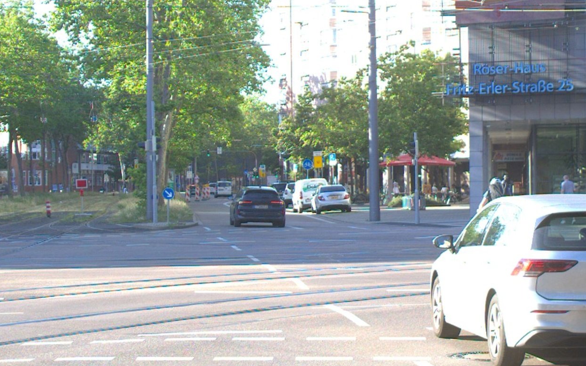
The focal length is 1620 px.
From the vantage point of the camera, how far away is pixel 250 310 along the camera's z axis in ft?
65.9

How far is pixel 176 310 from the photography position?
20.1 m

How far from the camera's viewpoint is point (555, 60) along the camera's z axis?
63.5 m

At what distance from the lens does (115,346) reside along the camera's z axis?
1566 cm

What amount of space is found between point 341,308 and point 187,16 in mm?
48567

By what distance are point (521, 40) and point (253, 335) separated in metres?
49.0

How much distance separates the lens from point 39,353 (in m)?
15.2

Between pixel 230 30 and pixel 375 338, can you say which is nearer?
pixel 375 338

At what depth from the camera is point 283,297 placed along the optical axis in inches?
878

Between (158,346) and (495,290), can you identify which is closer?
(495,290)

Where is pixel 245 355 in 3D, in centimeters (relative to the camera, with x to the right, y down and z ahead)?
(-43, 156, 1468)

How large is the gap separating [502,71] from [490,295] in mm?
49733

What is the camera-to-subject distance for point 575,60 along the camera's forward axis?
63.3 meters

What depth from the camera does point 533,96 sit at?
64.0 meters

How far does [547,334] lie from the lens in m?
12.5

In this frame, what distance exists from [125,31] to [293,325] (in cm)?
5015

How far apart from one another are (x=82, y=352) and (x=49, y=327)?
3035 mm

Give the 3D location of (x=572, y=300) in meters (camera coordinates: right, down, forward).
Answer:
(2.16, 0.91, 12.51)

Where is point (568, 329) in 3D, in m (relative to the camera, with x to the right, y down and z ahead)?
(2.12, 1.12, 12.42)

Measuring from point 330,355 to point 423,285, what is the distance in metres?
10.1

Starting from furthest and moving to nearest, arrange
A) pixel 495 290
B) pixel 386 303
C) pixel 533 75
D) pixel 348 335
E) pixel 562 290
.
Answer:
pixel 533 75 > pixel 386 303 > pixel 348 335 > pixel 495 290 > pixel 562 290

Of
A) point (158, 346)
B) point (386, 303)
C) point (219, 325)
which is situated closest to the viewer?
point (158, 346)
